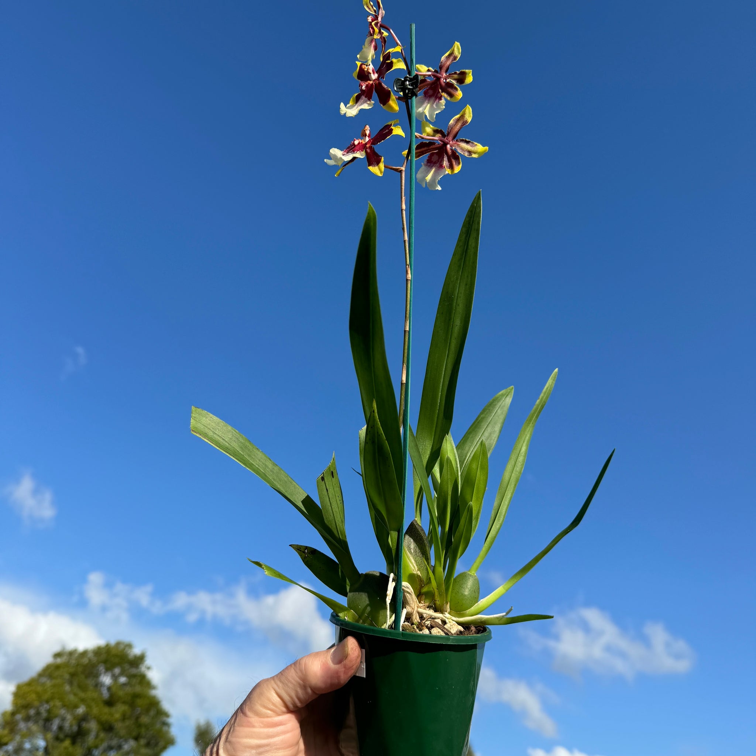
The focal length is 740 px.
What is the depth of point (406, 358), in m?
0.481
